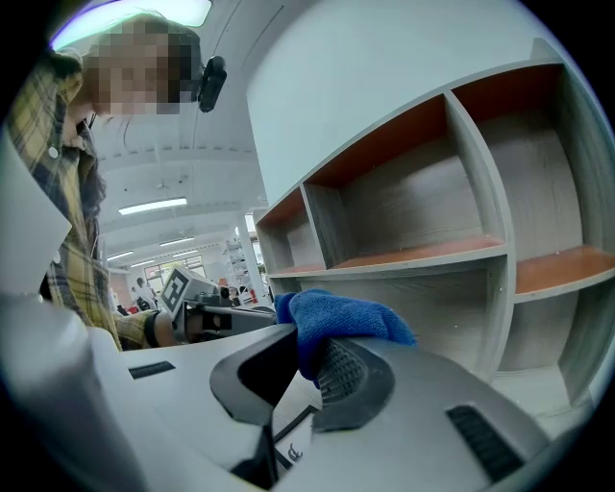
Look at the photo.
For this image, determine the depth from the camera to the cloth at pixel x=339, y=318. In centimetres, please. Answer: Somewhere near 8.5cm.
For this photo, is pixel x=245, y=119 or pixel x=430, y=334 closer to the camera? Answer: The closer one is pixel x=430, y=334.
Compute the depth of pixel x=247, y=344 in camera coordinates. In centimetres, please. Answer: Looks like 6.8cm.
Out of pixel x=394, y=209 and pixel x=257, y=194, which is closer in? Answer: Pixel x=394, y=209, it seems.
